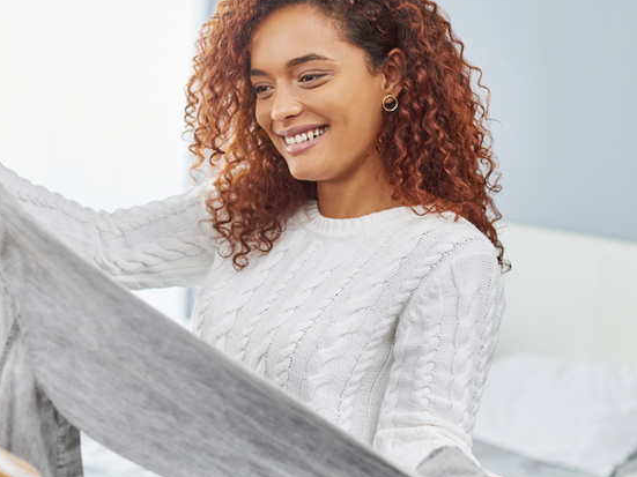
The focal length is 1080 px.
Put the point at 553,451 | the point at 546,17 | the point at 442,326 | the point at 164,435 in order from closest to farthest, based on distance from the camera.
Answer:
1. the point at 164,435
2. the point at 442,326
3. the point at 553,451
4. the point at 546,17

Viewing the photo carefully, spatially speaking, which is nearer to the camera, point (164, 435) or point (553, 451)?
point (164, 435)

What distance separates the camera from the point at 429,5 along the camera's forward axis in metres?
1.31

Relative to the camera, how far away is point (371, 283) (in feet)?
3.91

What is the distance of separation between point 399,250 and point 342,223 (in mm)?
104

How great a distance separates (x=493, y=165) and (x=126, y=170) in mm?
2730

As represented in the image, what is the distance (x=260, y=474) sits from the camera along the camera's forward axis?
2.99 ft

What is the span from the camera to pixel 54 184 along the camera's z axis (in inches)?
150

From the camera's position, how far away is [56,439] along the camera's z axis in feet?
3.15

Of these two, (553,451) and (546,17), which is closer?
(553,451)

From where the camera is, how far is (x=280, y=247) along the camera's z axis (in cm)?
131

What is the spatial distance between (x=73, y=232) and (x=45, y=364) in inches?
13.9

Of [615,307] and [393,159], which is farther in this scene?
[615,307]

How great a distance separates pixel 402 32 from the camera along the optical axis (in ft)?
4.18

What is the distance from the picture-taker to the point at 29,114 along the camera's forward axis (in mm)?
3750

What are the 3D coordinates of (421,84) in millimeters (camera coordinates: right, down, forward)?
(118, -179, 1275)

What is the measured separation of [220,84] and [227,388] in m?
0.61

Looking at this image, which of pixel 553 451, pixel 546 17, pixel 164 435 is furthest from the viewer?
pixel 546 17

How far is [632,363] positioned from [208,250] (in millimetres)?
1872

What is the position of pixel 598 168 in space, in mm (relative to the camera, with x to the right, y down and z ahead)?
(787, -199, 3159)

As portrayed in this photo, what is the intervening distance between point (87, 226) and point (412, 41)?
0.44 metres

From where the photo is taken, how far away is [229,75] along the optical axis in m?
1.38

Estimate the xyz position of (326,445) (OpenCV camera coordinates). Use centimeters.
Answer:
(1, 18, 92)
